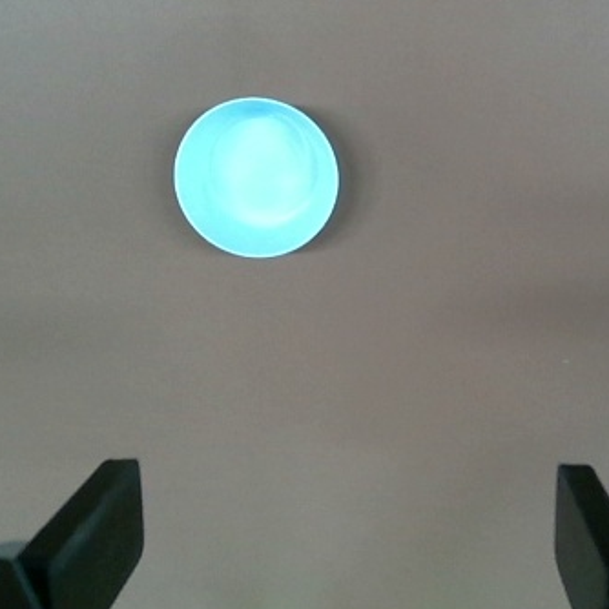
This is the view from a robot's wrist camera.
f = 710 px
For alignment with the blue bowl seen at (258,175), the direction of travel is left.
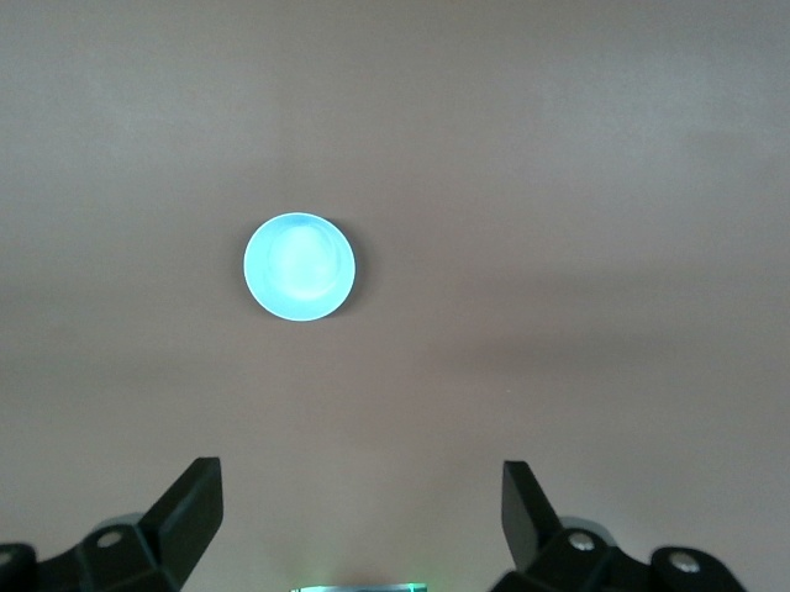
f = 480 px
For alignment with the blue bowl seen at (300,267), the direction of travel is left.
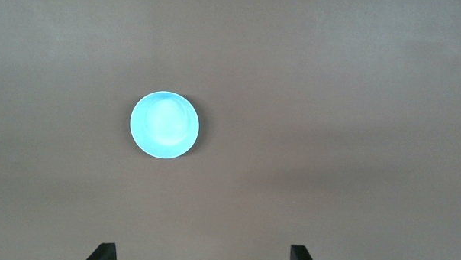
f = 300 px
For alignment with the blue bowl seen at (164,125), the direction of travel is left.
